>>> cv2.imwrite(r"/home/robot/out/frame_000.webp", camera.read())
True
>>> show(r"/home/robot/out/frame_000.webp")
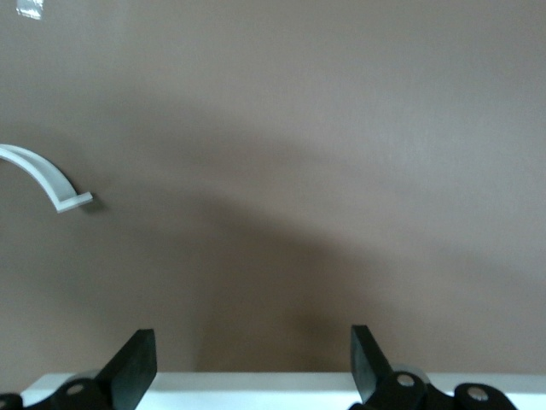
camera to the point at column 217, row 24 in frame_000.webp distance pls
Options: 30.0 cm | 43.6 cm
30.0 cm
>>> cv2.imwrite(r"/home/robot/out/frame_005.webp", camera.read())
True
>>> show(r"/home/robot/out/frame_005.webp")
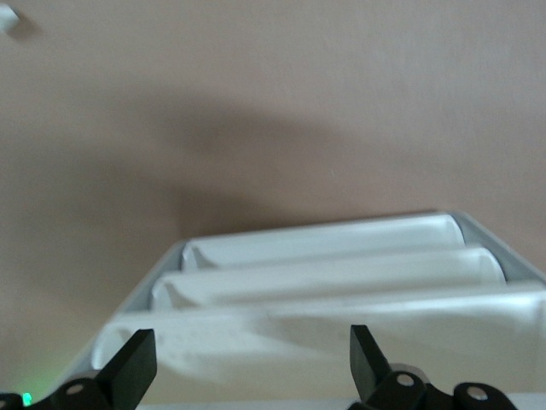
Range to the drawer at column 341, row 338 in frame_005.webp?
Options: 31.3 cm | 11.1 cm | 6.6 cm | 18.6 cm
18.6 cm
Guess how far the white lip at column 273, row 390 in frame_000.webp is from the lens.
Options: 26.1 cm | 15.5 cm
15.5 cm
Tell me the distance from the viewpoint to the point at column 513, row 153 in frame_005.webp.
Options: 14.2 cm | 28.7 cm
28.7 cm
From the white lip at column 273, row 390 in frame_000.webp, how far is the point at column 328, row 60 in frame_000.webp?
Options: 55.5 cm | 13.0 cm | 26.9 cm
26.9 cm
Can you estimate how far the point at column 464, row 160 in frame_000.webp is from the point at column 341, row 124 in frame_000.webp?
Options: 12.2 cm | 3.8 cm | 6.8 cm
12.2 cm
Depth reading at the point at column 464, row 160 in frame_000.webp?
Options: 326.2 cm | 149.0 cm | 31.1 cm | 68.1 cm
31.1 cm
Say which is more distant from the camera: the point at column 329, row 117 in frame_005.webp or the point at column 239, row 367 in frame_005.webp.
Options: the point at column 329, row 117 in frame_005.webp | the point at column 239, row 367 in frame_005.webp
the point at column 329, row 117 in frame_005.webp
